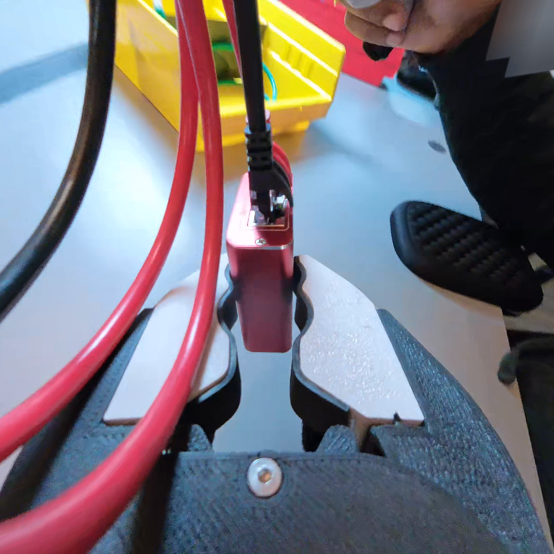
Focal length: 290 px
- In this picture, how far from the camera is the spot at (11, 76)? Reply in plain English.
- From the look of it, the spot at (11, 76) is 31 centimeters from the camera.
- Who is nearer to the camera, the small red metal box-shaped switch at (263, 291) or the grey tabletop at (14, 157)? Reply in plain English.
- Comparing the small red metal box-shaped switch at (263, 291) and the grey tabletop at (14, 157), the smaller distance from the camera belongs to the small red metal box-shaped switch.
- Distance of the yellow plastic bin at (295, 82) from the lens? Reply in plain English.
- From the lens, the yellow plastic bin at (295, 82) is about 41 centimeters away.
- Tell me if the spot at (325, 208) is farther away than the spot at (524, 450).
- yes
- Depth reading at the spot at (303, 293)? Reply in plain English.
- From the look of it, the spot at (303, 293) is 10 centimeters from the camera.
